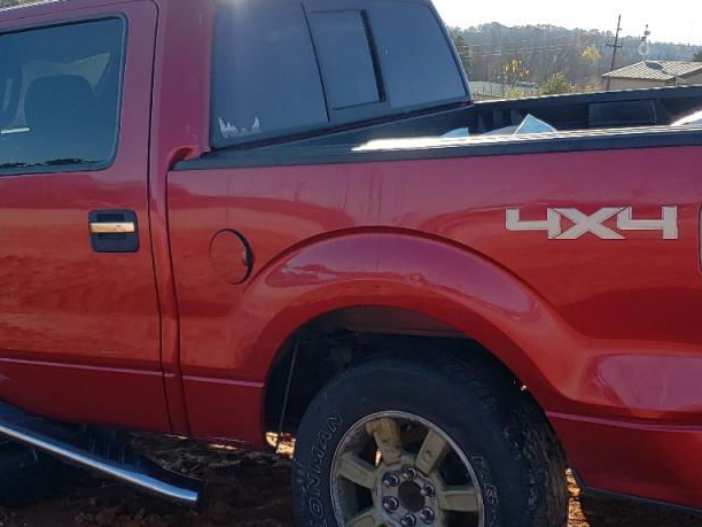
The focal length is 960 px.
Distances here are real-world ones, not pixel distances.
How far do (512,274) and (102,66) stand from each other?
1.79 metres

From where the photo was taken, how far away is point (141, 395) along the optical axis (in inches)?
143

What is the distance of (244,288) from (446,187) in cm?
83

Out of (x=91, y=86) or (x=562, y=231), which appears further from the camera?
(x=91, y=86)

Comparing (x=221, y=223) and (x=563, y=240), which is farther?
(x=221, y=223)

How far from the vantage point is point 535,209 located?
2653mm

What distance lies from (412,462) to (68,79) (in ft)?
6.42

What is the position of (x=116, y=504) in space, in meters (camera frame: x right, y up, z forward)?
(-1.02, -1.05, 4.14)

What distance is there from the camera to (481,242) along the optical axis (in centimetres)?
276

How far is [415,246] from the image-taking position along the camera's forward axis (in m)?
2.87

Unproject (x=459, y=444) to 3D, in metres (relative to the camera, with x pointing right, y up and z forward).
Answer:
(0.32, -0.54, 2.85)

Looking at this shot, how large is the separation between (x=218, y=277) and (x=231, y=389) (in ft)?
1.37

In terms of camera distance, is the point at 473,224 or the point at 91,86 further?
the point at 91,86

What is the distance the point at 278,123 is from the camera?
367 cm

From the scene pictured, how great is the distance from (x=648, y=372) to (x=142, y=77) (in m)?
1.99

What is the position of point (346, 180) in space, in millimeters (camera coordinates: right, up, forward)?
(-13, 252, 2968)

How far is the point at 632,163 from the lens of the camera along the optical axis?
8.19 feet

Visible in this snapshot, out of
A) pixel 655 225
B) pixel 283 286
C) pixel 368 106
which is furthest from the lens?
pixel 368 106

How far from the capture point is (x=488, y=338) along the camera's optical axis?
9.25 ft

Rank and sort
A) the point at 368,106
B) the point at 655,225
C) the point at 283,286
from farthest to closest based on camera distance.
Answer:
the point at 368,106, the point at 283,286, the point at 655,225

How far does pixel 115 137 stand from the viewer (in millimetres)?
3460

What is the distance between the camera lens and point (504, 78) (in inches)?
1849

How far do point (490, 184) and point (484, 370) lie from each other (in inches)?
23.3
